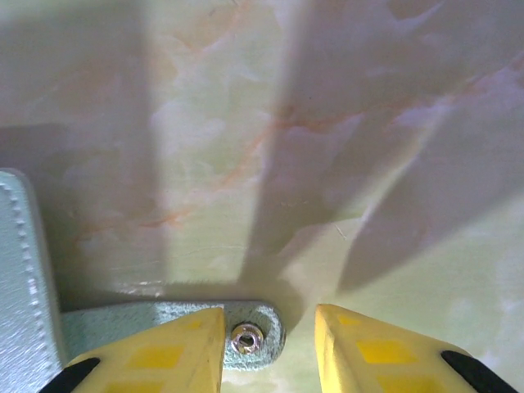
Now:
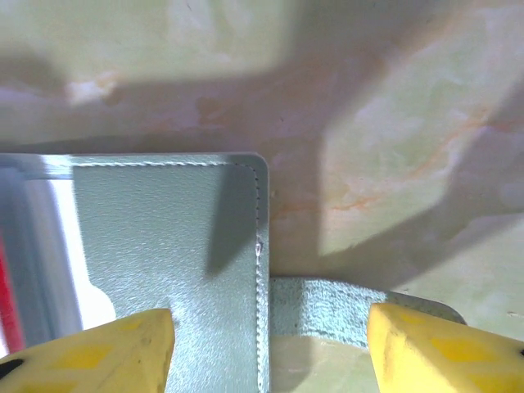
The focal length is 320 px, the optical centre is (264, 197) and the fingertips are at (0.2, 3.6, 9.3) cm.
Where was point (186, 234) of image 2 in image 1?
out of view
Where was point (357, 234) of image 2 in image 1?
[174, 252]
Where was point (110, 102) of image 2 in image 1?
out of view
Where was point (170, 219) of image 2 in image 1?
out of view
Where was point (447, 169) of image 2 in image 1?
[261, 176]
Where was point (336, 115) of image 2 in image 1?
[126, 121]
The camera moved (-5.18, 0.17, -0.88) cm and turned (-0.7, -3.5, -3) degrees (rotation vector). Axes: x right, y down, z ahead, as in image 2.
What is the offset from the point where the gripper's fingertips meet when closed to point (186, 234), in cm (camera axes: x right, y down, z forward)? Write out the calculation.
Match in image 1: out of view, so can't triangulate
Depth ≈ 9.7 cm
Right of the camera = (x - centre x) · depth / focal length = (186 - 264) · 9.7 / 320 = -2.4 cm
Down from the camera = (y - centre y) · depth / focal length = (234 - 197) · 9.7 / 320 = 1.1 cm
From the fingertips = (right, down, depth) - fingertips = (-2.4, 1.1, 9.7) - (0.2, 3.6, 9.3) = (-2.6, -2.5, 0.4) cm
Between the fingers? no
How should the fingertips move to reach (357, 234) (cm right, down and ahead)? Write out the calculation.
Match in image 1: (174, 252)
Lens distortion: small
Without the rotation = (174, 252) rotated by (0.7, 3.5, 3) degrees = (192, 243)
Disparity in x = 192 - 357 = -165 px
Pixels from centre = 192 - 264 = -72 px
Depth = (focal length · move right - pixels from centre · move ahead) / disparity = (320 · (-5.18) - (-72) · (-0.88)) / (-165) = (-1657.6 - 63.36) / (-165) = -1720.96 / (-165) = 10.4 cm
Right of the camera = (x - centre x) · depth / focal length = (357 - 264) · 10.4 / 320 = 3.0 cm
Down from the camera = (y - centre y) · depth / focal length = (234 - 197) · 10.4 / 320 = 1.2 cm
From the fingertips = (right, down, depth) - fingertips = (3.0, 1.2, 10.4) - (0.2, 3.6, 9.3) = (2.8, -2.4, 1.1) cm
Between the fingers? no
